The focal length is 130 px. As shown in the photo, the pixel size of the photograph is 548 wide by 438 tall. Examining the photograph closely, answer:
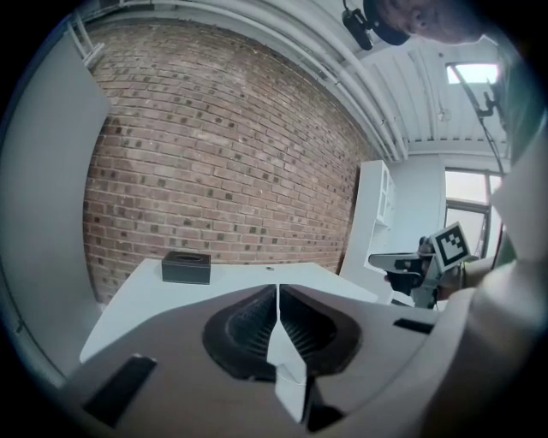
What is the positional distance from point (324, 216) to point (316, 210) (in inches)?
5.30

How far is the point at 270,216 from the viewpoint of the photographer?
2.819 ft

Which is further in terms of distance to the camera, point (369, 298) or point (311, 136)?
point (311, 136)

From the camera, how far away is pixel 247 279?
631 millimetres

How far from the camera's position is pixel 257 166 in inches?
29.98

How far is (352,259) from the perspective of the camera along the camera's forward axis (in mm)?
1232

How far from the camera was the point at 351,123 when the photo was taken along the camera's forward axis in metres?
1.217

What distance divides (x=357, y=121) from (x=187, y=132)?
6.272ft

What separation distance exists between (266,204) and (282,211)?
0.427 ft

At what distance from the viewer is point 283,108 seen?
77.8cm

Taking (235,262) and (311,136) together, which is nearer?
(235,262)

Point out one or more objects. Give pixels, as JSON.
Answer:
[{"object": "window", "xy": [467, 200]}, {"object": "strip light", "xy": [468, 73]}]

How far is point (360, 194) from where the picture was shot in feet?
4.130

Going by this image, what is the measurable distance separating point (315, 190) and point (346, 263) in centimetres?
89.5

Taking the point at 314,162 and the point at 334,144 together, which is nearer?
the point at 314,162

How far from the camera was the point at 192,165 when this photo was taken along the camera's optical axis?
580 millimetres

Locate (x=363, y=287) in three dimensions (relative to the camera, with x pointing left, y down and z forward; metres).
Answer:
(-0.888, 0.680, 1.062)

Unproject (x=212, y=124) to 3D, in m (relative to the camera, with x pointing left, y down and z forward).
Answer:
(0.350, -0.537, 0.586)
